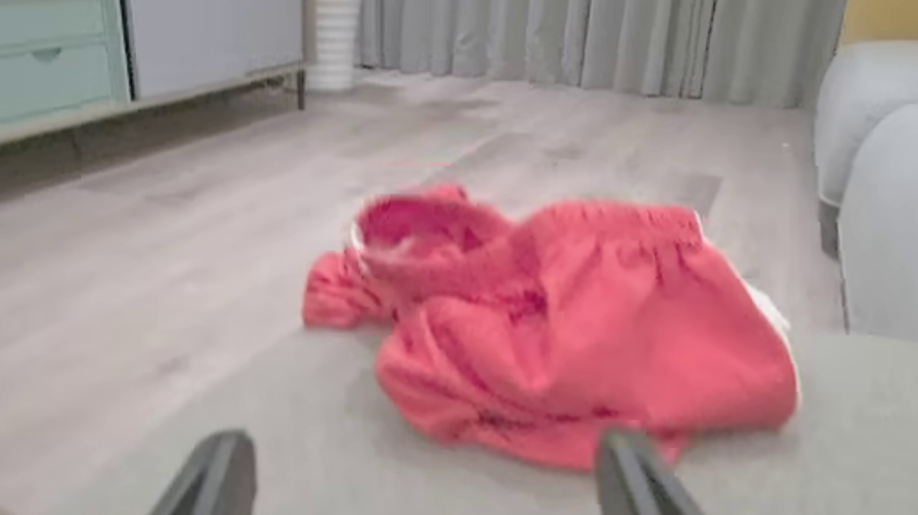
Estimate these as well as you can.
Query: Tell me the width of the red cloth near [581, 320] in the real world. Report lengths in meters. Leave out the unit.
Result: 0.113
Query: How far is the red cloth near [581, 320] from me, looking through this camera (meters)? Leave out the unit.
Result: 0.349
